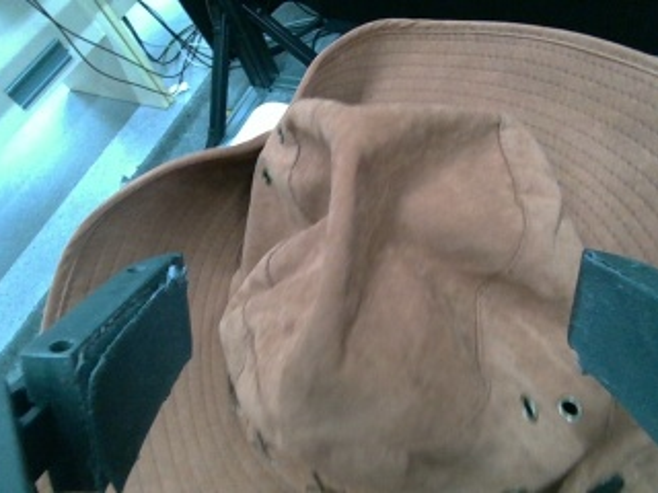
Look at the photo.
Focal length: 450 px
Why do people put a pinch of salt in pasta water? Salt seasons the pasta as it cooks, giving it more flavour.
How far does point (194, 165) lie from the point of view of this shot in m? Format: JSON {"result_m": 0.231}
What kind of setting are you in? Indoors, with equipment and cables
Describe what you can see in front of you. A brown, wide-brimmed hat with a stitched brim and small metal eyelets fills most of the view, between the two dark gripper fingers. Behind it are black poles or legs, dark cables and a pale floor.
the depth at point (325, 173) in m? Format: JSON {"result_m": 0.177}
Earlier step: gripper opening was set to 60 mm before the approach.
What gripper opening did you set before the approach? I set the gripper opening to 60 mm.
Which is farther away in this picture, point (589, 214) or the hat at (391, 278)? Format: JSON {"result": "point (589, 214)"}
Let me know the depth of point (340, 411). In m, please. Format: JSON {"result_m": 0.123}
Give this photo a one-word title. Hat
